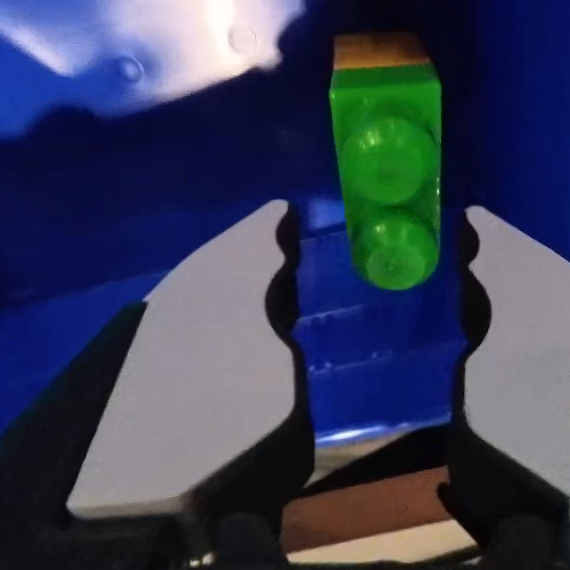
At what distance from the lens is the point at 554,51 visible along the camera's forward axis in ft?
0.399

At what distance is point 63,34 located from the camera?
0.650 feet

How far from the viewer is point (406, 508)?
0.968 ft

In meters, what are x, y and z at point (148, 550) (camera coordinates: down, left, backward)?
(0.028, 0.014, -0.062)

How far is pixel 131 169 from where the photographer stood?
23.1 cm

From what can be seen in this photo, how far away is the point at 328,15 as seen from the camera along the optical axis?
18.1cm

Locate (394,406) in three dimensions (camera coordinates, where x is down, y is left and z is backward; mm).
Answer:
(40, -38, -172)

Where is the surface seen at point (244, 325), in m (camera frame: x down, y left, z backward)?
(0.007, 0.006, -0.090)

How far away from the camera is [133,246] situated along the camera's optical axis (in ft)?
0.846

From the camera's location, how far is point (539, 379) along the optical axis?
7.2cm

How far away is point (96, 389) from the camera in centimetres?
8.3

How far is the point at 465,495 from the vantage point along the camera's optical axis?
0.074m
